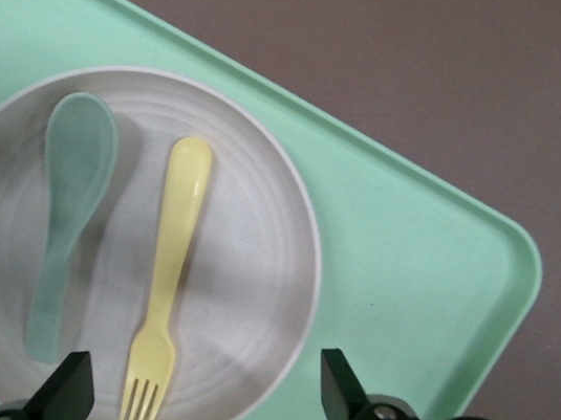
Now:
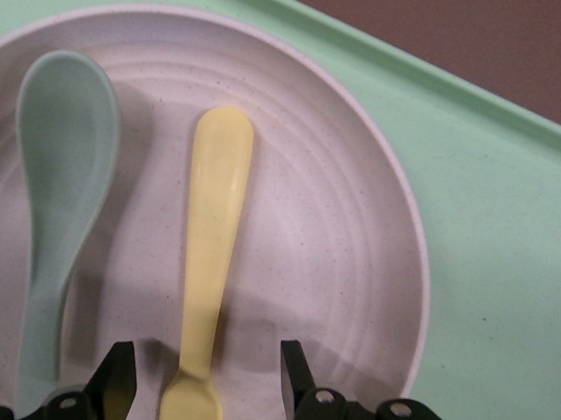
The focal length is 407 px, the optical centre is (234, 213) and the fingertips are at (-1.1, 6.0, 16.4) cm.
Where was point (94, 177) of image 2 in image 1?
[97, 180]
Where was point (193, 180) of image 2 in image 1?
[166, 187]
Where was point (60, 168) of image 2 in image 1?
[73, 172]
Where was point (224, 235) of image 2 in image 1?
[186, 228]
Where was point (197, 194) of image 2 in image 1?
[169, 197]
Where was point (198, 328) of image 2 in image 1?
[162, 294]
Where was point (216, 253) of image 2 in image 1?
[179, 240]
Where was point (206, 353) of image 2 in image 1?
[166, 312]
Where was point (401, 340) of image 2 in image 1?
[303, 311]
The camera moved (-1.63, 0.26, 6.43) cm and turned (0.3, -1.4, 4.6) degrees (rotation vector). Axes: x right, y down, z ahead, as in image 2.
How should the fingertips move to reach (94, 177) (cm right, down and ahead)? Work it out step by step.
Match in image 1: (97, 180)
Lens distortion: small
With the camera's turn undone = (97, 180) rotated by (-0.3, 1.4, -4.6) degrees = (106, 193)
Parallax in y = 193 - 177 = 16 px
Pixels from centre = 193 - 213 = -20 px
Depth = (focal length * move down - pixels from centre * move ahead) / parallax = (407 * 0.26 - (-20) * 6.43) / 16 = (105.82 - (-128.6)) / 16 = 234.42 / 16 = 14.7 cm
Right of the camera = (x - centre x) * depth / focal length = (94 - 234) * 14.7 / 407 = -5.1 cm
Down from the camera = (y - centre y) * depth / focal length = (177 - 213) * 14.7 / 407 = -1.3 cm
From the fingertips = (right, down, depth) - fingertips = (-5.1, -1.3, 14.7) - (-1.1, 6.0, 16.4) = (-4.0, -7.3, -1.7) cm
Between the fingers? no
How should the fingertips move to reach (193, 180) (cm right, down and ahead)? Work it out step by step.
Match in image 1: (166, 187)
Lens distortion: small
With the camera's turn undone = (166, 187) rotated by (-0.3, 1.4, -4.6) degrees = (174, 194)
Parallax in x = 174 - 193 = -19 px
Pixels from centre = 174 - 234 = -60 px
Depth = (focal length * move right - pixels from centre * move ahead) / parallax = (407 * (-1.63) - (-60) * 6.43) / (-19) = (-663.41 - (-385.8)) / (-19) = -277.61 / (-19) = 14.6 cm
Right of the camera = (x - centre x) * depth / focal length = (193 - 234) * 14.6 / 407 = -1.5 cm
Down from the camera = (y - centre y) * depth / focal length = (180 - 213) * 14.6 / 407 = -1.2 cm
From the fingertips = (right, down, depth) - fingertips = (-1.5, -1.2, 14.6) - (-1.1, 6.0, 16.4) = (-0.4, -7.2, -1.8) cm
Between the fingers? no
